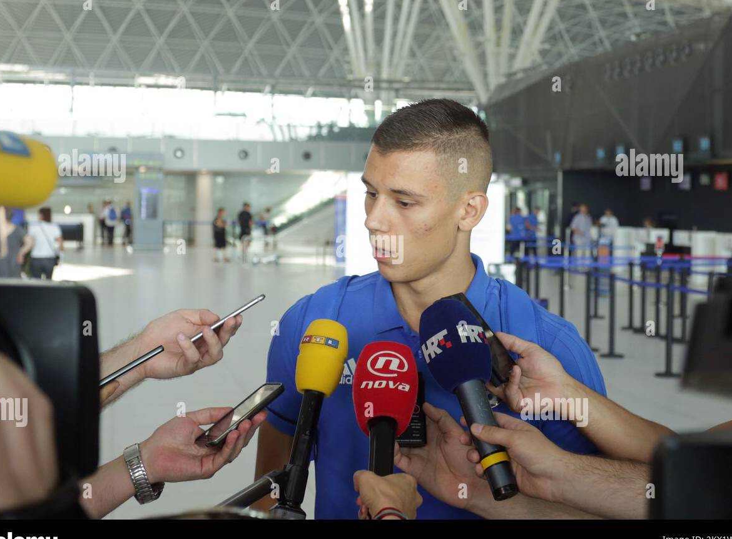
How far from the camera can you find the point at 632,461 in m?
1.83

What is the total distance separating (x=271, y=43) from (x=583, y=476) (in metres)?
57.1

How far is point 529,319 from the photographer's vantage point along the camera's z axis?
2335 millimetres

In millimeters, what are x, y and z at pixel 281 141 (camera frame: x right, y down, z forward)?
(-4441, -6717, 43050)

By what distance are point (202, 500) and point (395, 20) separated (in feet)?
186

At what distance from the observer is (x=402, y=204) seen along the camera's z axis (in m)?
2.27

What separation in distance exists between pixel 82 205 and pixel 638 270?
25796 millimetres

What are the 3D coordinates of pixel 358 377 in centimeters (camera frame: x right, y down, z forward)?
(-2, 22, 167)

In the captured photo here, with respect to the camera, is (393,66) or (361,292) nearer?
(361,292)

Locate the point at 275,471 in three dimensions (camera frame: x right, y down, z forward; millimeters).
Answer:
(-174, 390, 1579)

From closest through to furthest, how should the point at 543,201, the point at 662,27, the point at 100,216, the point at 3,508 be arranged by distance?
the point at 3,508 → the point at 543,201 → the point at 100,216 → the point at 662,27

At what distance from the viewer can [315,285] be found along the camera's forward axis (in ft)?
58.4

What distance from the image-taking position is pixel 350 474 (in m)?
2.34

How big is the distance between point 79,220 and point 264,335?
84.1 ft

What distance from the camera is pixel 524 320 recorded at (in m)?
2.33

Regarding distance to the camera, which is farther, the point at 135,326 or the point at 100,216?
the point at 100,216

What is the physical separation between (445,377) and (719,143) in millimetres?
20299

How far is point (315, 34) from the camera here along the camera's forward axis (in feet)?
185

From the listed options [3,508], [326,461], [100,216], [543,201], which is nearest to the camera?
[3,508]

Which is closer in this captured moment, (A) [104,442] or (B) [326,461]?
(B) [326,461]

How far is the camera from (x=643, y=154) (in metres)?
23.4

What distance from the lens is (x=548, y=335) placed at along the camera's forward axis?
2.31 metres

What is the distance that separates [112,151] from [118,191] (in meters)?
2.76
